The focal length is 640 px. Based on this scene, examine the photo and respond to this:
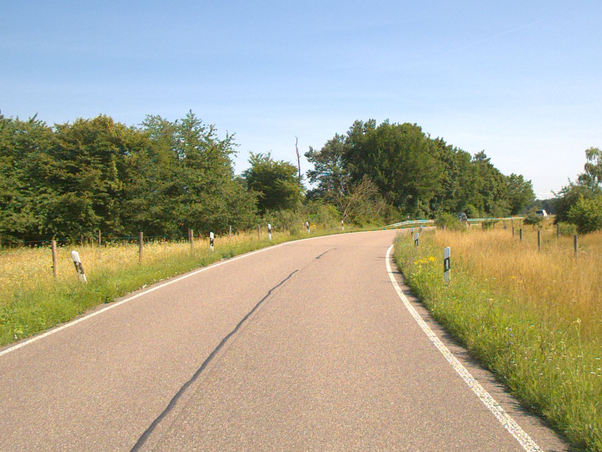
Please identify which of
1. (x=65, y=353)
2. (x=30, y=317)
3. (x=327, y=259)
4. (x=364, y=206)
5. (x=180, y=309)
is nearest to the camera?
(x=65, y=353)

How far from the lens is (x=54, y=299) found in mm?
10631

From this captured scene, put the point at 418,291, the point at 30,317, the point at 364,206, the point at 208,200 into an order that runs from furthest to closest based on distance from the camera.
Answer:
1. the point at 364,206
2. the point at 208,200
3. the point at 418,291
4. the point at 30,317

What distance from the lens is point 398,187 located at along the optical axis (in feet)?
250

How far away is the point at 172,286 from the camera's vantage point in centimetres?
1495

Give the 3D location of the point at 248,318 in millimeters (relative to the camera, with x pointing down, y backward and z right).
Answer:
(1346, -9818, -801)

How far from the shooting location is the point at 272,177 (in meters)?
60.3

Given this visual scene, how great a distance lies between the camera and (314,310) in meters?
10.7

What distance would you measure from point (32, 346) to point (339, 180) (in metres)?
69.0

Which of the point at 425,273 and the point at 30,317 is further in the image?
the point at 425,273

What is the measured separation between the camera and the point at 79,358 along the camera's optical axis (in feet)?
24.2

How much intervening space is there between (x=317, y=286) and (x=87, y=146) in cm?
3883

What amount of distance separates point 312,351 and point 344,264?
13476 millimetres

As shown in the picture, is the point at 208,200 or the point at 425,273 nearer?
the point at 425,273

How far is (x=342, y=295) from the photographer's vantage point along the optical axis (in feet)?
41.9

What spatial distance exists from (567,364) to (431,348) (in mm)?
2067

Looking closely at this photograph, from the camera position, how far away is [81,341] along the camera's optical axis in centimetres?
846

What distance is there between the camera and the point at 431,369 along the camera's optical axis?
21.5 feet

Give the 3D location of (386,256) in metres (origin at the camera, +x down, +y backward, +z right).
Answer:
(1.12, -24.77, 3.34)

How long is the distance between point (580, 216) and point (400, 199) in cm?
2537

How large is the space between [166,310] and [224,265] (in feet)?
32.2

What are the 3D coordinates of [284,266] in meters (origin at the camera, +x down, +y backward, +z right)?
(1.19, -19.59, -0.50)

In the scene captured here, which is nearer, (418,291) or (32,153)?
(418,291)
